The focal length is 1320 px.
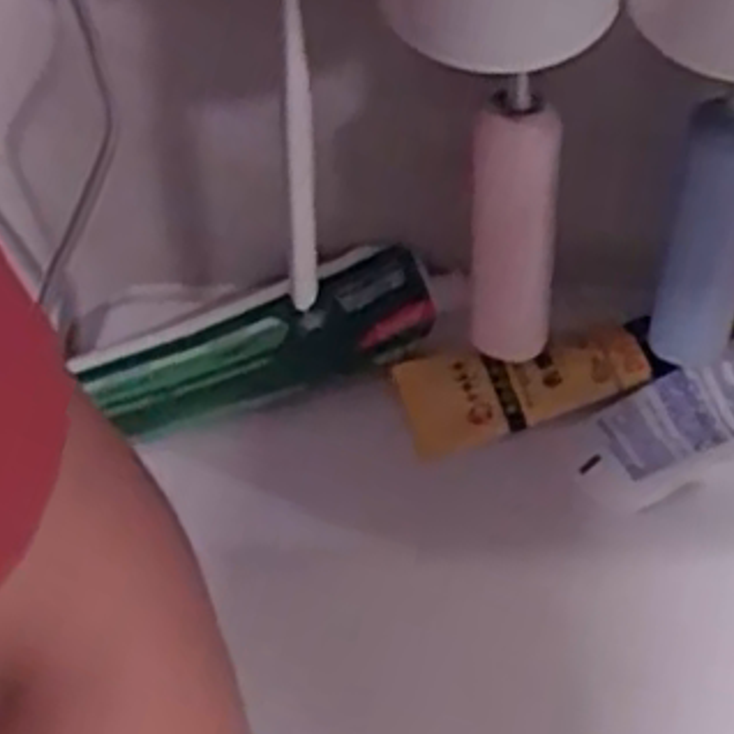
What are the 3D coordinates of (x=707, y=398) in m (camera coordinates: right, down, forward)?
(0.140, 0.013, 0.539)

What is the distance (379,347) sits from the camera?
57.9cm

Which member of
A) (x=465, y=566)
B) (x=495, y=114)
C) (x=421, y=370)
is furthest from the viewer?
(x=421, y=370)

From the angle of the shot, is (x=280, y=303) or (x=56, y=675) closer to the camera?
(x=56, y=675)

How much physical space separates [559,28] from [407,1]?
4.5cm

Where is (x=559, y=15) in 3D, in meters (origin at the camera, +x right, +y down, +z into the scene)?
(0.049, -0.089, 0.328)

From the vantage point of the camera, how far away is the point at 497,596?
0.53m

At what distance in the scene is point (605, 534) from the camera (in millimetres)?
518

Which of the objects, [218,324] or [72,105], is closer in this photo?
[72,105]

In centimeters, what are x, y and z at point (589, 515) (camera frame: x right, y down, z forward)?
(8.8, 5.9, 52.4)

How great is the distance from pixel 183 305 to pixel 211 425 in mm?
87

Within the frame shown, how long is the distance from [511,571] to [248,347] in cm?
15.7

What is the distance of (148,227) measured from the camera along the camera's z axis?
0.61 meters

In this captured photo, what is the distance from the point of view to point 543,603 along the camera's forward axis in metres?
0.52

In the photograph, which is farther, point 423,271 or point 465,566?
point 423,271

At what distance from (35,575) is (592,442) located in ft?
0.96

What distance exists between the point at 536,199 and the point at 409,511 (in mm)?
149

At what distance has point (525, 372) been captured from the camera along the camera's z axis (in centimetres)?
56.5

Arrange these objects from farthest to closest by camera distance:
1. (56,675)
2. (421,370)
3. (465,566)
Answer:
(421,370) → (465,566) → (56,675)

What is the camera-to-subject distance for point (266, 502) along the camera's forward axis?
0.55m

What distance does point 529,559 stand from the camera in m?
0.52

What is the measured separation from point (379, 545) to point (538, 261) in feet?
0.44

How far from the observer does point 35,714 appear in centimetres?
31.2
